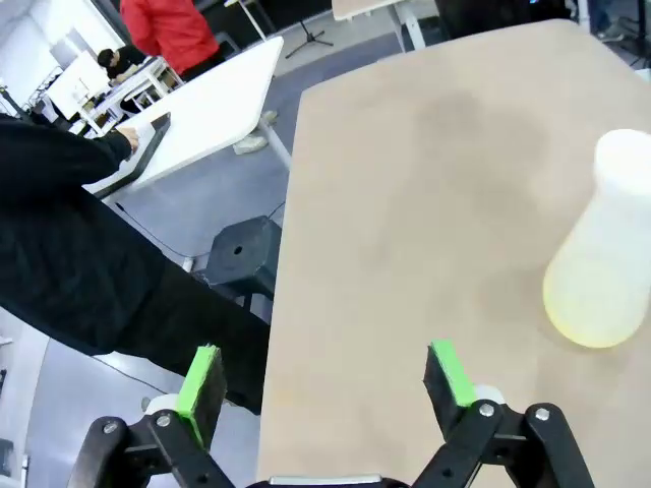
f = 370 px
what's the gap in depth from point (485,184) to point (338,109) 8.8 inches.
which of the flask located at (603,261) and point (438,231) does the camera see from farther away Point (438,231).
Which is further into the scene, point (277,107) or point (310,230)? Point (277,107).
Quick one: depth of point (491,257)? 13.0 inches.
